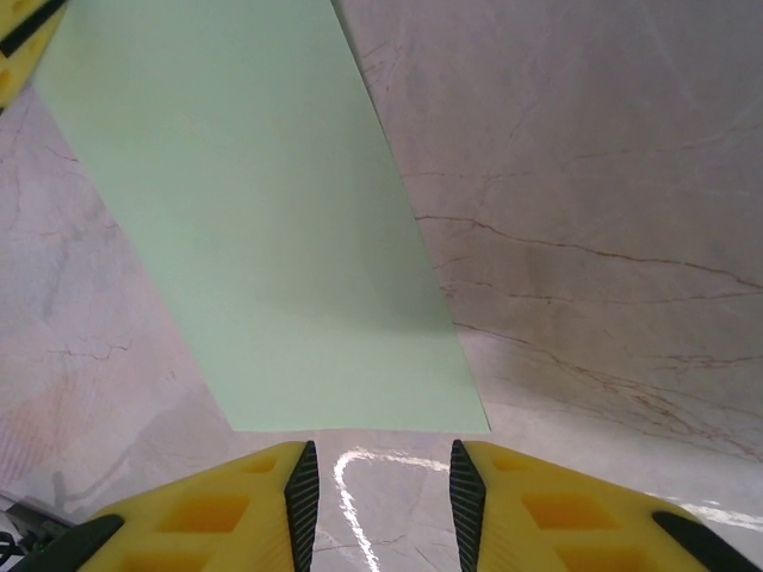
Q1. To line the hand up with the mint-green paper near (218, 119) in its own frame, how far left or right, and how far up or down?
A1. 3.9 cm left; 5.9 cm up

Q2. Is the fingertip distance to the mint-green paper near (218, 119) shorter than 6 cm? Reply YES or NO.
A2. NO

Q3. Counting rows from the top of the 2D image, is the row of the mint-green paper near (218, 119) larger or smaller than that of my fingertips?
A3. smaller

